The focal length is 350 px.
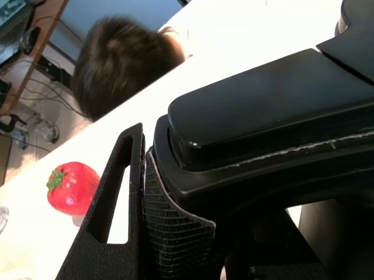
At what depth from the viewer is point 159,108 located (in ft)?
1.717

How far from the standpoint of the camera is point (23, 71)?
42.02 inches

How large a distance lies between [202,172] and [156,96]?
0.468 m

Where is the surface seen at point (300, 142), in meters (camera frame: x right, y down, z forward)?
(0.022, 0.001, 0.072)

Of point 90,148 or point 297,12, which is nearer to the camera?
point 297,12

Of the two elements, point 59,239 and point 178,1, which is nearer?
point 59,239

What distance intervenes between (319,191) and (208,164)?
0.023 meters

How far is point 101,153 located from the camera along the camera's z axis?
1.786ft

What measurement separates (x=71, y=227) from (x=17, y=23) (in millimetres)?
1073

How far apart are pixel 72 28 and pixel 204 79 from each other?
1.402 m

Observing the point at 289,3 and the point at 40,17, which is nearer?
the point at 289,3

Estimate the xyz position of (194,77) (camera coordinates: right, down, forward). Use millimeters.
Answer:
(9, -89, 506)

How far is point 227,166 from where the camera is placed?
0.074 metres

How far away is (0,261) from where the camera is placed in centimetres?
56.3

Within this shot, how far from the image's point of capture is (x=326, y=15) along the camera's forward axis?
42.4 cm

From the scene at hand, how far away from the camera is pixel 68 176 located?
45.5cm

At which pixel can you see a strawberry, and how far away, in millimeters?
(72, 188), 448 millimeters

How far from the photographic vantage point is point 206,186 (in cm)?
7.1
